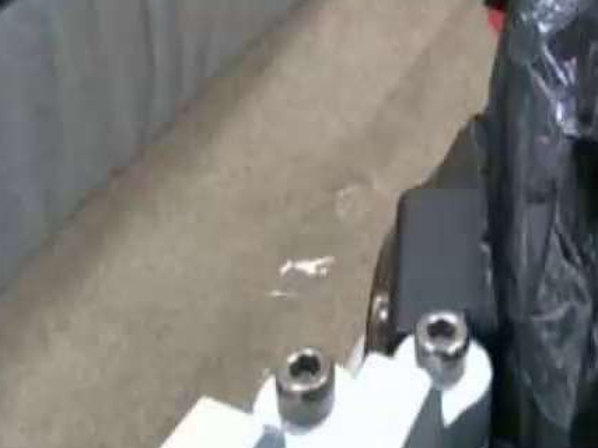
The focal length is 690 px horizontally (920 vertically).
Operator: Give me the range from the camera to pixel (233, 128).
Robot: 69.8 centimeters
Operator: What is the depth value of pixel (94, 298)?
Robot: 58.5 centimeters
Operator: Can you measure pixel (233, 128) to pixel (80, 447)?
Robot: 27.0 centimeters
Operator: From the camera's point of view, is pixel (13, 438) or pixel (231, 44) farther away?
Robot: Pixel (231, 44)
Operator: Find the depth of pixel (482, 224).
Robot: 10.7 centimeters
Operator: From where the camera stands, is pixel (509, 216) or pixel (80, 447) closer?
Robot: Pixel (509, 216)
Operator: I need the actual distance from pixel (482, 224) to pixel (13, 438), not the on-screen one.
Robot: 48.3 centimeters
